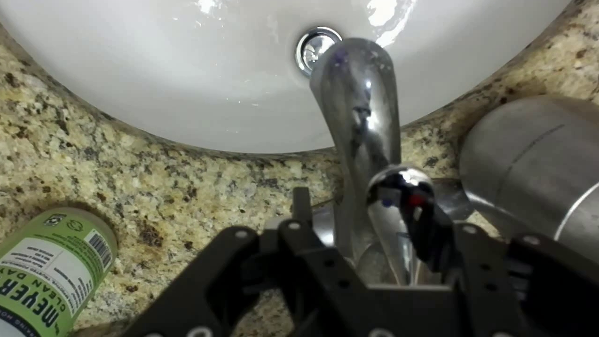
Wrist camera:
Query: Find the distance between the cup at pixel (520, 159) and the camera. (Unit: centimetres) Return JSON.
Result: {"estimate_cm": 18.2}
Query: How far from the camera would you say the point at (43, 253) is, in centimetres? Return JSON.
Result: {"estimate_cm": 22.0}
Query: Looking at this photo, what's the depth of the point at (563, 78), in centimetres? Return JSON.
Result: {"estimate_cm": 23.6}
Query: Looking at this photo, what's the depth of the point at (31, 126), in centimetres? Return JSON.
Result: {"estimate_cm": 24.7}
Query: From the cup at pixel (520, 159), how far is the point at (31, 126), in centimetres? Return JSON.
Result: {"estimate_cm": 31.5}
